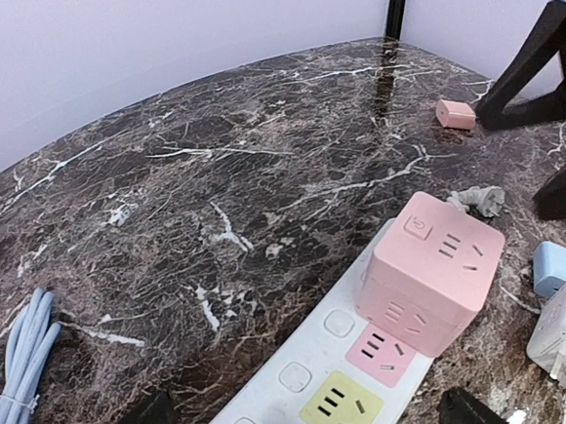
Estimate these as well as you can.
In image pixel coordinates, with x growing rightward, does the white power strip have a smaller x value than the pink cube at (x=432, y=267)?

yes

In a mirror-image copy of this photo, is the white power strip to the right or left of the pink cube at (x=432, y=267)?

right

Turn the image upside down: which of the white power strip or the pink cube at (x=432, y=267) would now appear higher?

the white power strip

